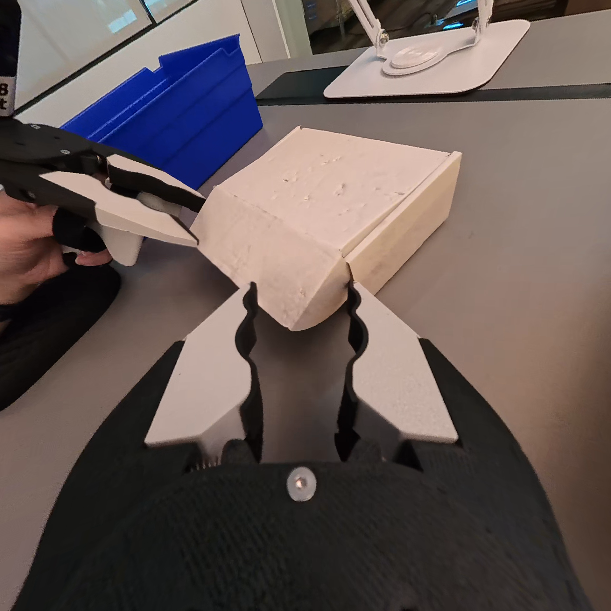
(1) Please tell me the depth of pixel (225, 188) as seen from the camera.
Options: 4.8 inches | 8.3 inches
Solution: 8.3 inches
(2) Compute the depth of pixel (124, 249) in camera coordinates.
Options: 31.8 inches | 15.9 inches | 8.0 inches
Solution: 8.0 inches
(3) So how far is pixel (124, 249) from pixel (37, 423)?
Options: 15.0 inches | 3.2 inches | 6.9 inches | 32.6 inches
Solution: 6.9 inches
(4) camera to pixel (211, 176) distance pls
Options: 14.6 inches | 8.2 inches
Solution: 14.6 inches
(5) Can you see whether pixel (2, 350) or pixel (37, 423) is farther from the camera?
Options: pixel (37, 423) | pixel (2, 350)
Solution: pixel (2, 350)
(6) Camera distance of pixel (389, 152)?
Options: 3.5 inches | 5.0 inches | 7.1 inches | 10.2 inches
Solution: 7.1 inches
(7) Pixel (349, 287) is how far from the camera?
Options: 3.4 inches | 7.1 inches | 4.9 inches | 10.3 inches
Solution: 4.9 inches
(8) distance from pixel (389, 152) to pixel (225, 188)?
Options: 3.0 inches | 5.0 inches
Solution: 5.0 inches
